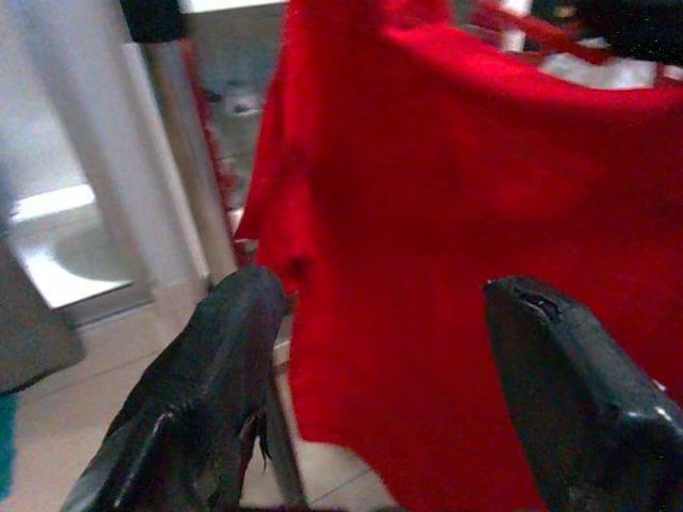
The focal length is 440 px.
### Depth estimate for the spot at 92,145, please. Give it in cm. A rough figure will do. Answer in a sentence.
The depth of the spot at 92,145 is 94cm.

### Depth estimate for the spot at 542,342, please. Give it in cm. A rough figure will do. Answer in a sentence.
The depth of the spot at 542,342 is 7cm.

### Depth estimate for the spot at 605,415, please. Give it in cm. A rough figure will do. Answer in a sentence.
The depth of the spot at 605,415 is 6cm.

